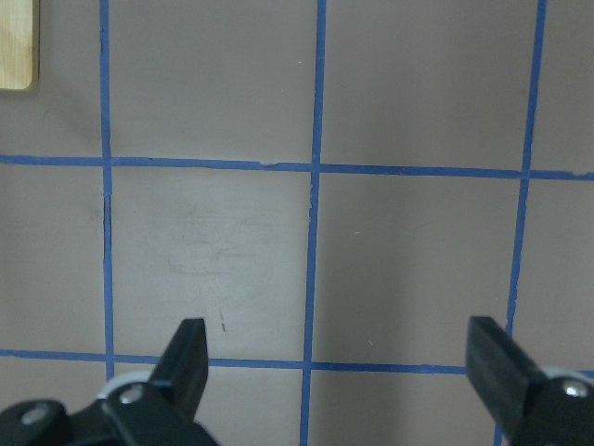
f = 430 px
From the camera, how far is point (337, 147), in millimetres? -> About 492 mm.
How far apart, point to point, are point (491, 124) and point (445, 51), in millimetres? -> I'd say 95 mm.
How far into the scene is point (491, 124), counting from the camera, in millimetres? -> Somewhere near 487 mm.
How far apart are point (560, 104) and point (178, 115) in real space, point to point, in millimetres? -> Roughly 427 mm in a straight line.
depth from camera for point (178, 115)
Give it in millimetres. -> I'd estimate 489 mm.
